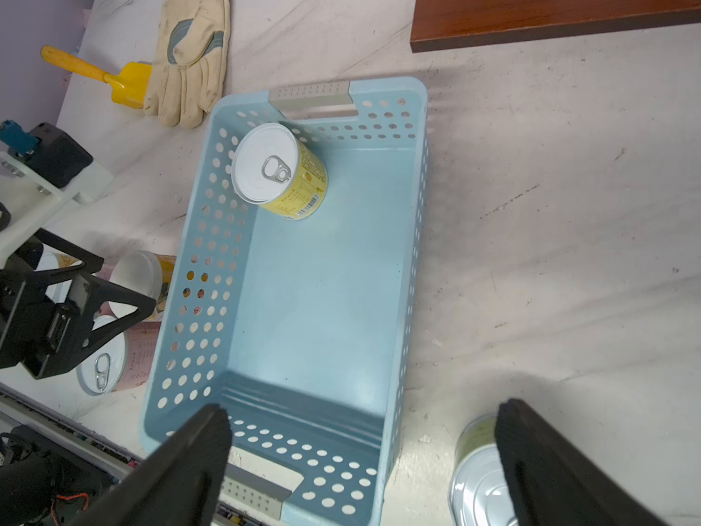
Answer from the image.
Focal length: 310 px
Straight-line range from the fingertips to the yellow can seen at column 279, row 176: 9.2 inches.
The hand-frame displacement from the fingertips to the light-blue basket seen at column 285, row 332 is 3.1 inches to the left, 5.3 inches down and 7.3 inches forward.
